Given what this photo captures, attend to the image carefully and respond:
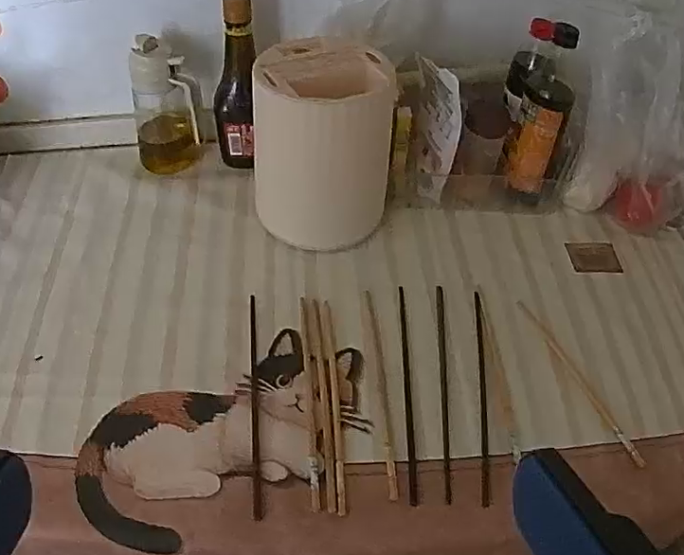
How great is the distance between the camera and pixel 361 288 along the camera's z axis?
0.644 metres

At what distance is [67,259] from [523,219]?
0.576 metres

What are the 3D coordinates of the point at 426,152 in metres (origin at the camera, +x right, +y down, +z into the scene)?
(0.107, -0.155, 0.706)

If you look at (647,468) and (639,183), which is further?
(639,183)

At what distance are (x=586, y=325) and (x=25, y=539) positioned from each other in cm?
62.8

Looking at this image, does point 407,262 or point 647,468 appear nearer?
point 647,468

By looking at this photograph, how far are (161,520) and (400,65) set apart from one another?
1.925 feet

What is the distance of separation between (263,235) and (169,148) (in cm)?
18.1

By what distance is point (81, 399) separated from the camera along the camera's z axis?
52.4cm

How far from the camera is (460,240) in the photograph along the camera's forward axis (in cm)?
70.4

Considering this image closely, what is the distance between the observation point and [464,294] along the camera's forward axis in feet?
2.127

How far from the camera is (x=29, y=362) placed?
1.784ft

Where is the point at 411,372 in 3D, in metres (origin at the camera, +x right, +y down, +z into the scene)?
(0.071, 0.095, 0.578)

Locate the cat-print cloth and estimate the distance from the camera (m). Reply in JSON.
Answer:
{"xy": [171, 302], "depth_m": 0.611}

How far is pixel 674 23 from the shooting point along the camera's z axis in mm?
683

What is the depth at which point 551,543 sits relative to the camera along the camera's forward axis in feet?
0.325

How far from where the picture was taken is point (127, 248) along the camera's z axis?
25.82 inches
